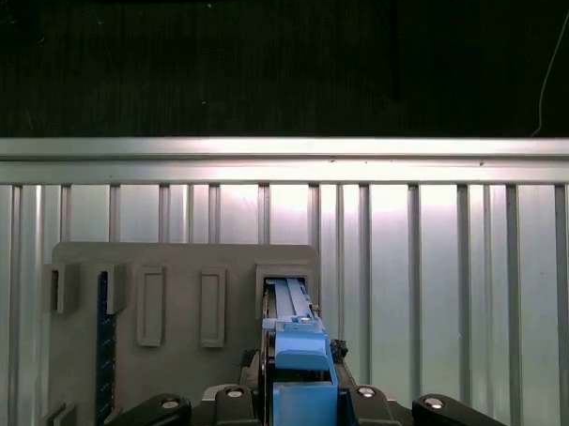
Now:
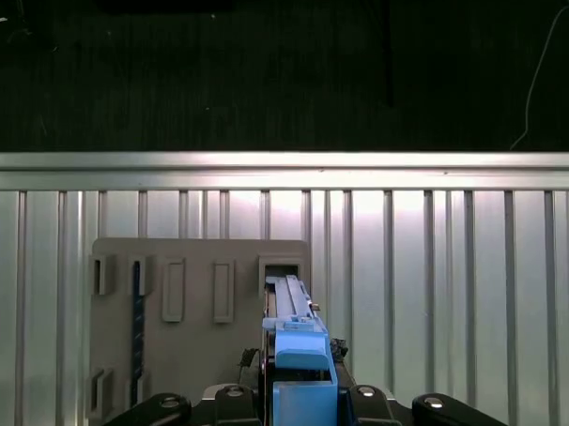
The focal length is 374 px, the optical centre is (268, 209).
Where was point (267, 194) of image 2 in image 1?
[266, 189]
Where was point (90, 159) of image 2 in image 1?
[51, 146]
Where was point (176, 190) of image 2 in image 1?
[156, 185]
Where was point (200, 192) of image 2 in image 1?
[185, 187]
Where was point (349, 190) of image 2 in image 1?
[367, 185]
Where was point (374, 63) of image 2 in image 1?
[379, 55]
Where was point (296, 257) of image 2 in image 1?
[301, 266]
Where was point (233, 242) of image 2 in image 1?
[224, 247]
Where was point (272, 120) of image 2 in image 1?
[272, 115]
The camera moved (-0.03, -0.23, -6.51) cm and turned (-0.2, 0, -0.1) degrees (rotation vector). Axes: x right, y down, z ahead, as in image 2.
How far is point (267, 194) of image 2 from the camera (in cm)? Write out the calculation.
In image 1: (266, 189)
Lens distortion: small
With the camera's turn undone = (266, 189) rotated by (0.2, 0, 0.1) degrees = (266, 188)
Shift in y = 188 − 194 = -6 px, too small to triangulate
Depth by eye ≈ 36.2 cm
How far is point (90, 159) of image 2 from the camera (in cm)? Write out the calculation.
In image 1: (51, 146)
Lens distortion: small
With the camera's turn undone = (51, 146) rotated by (0.2, 0, 0.1) degrees = (51, 144)
Shift in x = 51 − 90 = -39 px
Pixels from centre = 51 − 268 = -217 px
Depth = (focal length × move right − pixels from centre × move ahead) ÷ shift = (374 × (-0.03) − (-217) × (-6.51)) ÷ (-39) = (-11.22 − 1412.67) ÷ (-39) = -1423.89 ÷ (-39) = 36.5 cm
